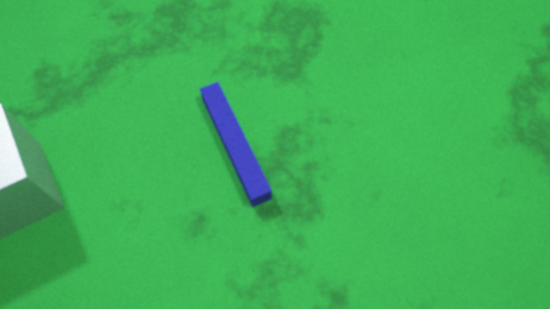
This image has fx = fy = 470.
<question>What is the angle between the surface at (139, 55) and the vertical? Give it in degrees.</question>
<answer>Around 90 deg.</answer>
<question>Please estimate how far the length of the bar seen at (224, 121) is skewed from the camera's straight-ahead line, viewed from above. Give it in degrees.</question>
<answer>Around 26 deg.</answer>
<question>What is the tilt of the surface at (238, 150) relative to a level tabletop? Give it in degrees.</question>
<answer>Around 0 deg.</answer>
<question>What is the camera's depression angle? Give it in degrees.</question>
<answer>Around 65 deg.</answer>
